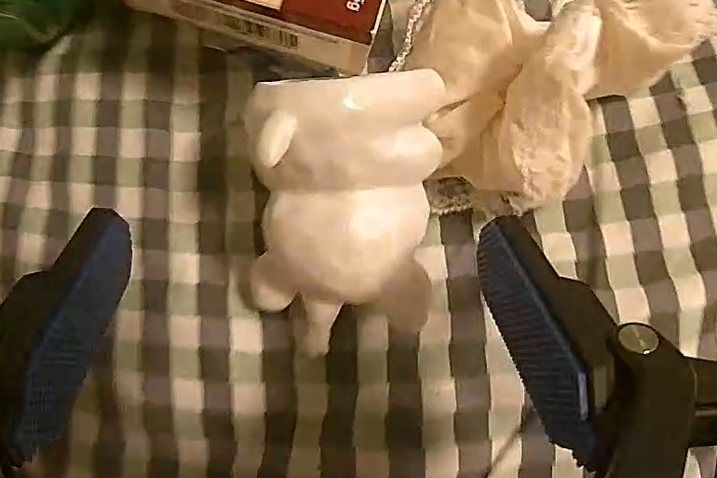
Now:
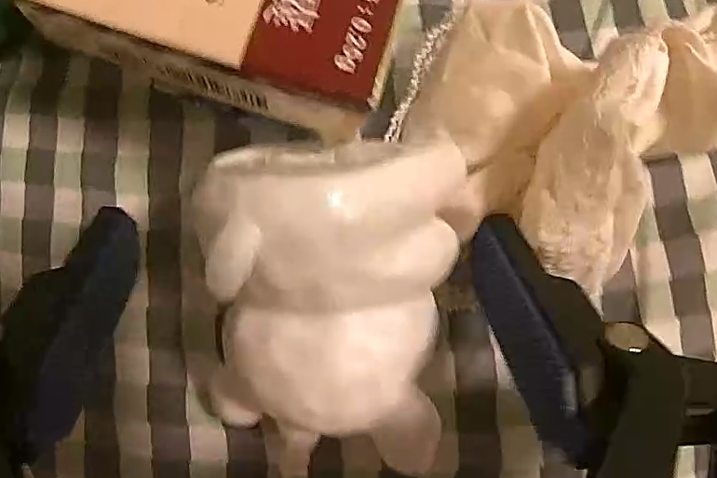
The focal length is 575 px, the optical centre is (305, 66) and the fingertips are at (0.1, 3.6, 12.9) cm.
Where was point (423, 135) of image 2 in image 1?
[416, 68]
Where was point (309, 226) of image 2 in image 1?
[329, 114]
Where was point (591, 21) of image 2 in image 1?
out of view
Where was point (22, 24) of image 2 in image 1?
out of view
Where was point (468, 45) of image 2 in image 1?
[448, 11]
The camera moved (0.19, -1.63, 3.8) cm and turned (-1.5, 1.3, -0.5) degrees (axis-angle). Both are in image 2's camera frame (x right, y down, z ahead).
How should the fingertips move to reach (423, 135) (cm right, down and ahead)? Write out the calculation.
Same point in image 1: (416, 68)
Lens distortion: small
With the camera's turn undone = (416, 68) rotated by (1.5, -1.3, 0.5) degrees = (403, 54)
Disparity in y = 54 - 135 = -81 px
Pixels from centre = 54 - 66 = -12 px
Depth = (focal length * move down - pixels from centre * move ahead) / disparity = (575 * (-1.63) - (-12) * 3.8) / (-81) = (-937.25 - (-45.6)) / (-81) = -891.65 / (-81) = 11.0 cm
Right of the camera = (x - centre x) * depth / focal length = (423 - 305) * 11.0 / 575 = 2.3 cm
Down from the camera = (y - centre y) * depth / focal length = (135 - 66) * 11.0 / 575 = 1.3 cm
Offset = (right, down, depth) - fingertips = (2.3, 1.3, 11.0) - (0.1, 3.6, 12.9) = (2.2, -2.3, -1.9) cm
Between the fingers? no
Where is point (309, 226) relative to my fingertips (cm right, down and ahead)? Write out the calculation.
Same point in image 1: (329, 114)
Lens distortion: small
With the camera's turn undone = (329, 114) rotated by (1.5, -1.3, 0.5) degrees = (316, 99)
Disparity in y = 99 - 226 = -127 px
Pixels from centre = 99 - 66 = 33 px
Depth = (focal length * move down - pixels from centre * move ahead) / disparity = (575 * (-1.63) - 33 * 3.8) / (-127) = (-937.25 - 125.4) / (-127) = -1062.65 / (-127) = 8.4 cm
Right of the camera = (x - centre x) * depth / focal length = (309 - 305) * 8.4 / 575 = 0.1 cm
Down from the camera = (y - centre y) * depth / focal length = (226 - 66) * 8.4 / 575 = 2.3 cm
Offset = (right, down, depth) - fingertips = (0.1, 2.3, 8.4) - (0.1, 3.6, 12.9) = (0.0, -1.3, -4.5) cm
Between the fingers? no
